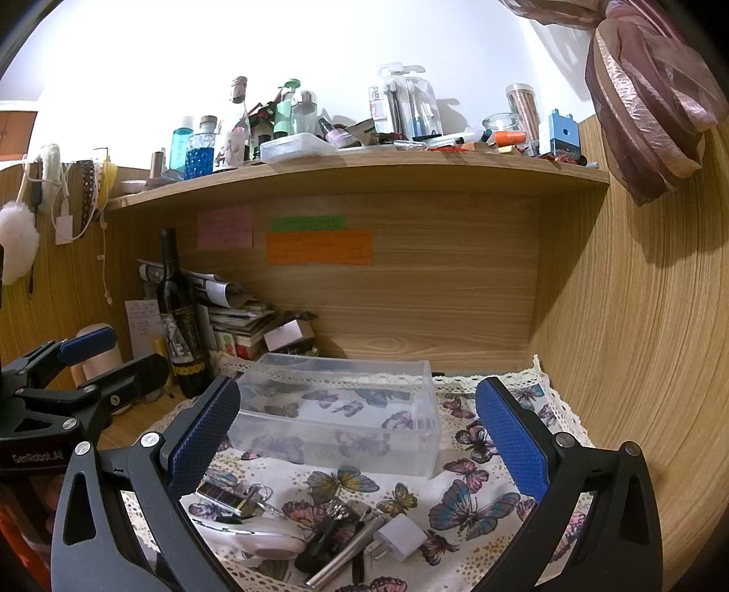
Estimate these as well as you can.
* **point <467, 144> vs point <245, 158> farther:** point <245, 158>
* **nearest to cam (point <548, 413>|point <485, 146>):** point <485, 146>
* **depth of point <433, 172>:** 11.6 in
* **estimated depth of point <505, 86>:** 15.2 in
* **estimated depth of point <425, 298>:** 20.0 in
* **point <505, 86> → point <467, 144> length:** 14.0 in
